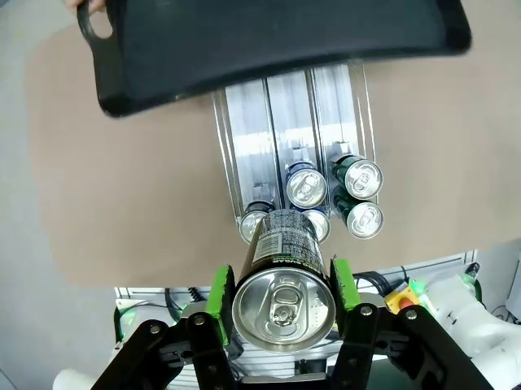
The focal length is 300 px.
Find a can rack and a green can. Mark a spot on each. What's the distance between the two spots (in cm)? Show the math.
Can rack: pixel (308, 115), depth ≈ 48.2 cm
Green can: pixel (359, 175), depth ≈ 36.6 cm
Gap in the image plane ≈ 12.0 cm
Depth gap = 48.2 − 36.6 = 11.6 cm
Straight-line distance = √(gap in the image plane² + depth gap²) = √(12.0² + 11.6²) = 16.7 cm
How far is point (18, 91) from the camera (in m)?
1.36
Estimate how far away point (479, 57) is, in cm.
42.9
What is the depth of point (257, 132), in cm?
49.3
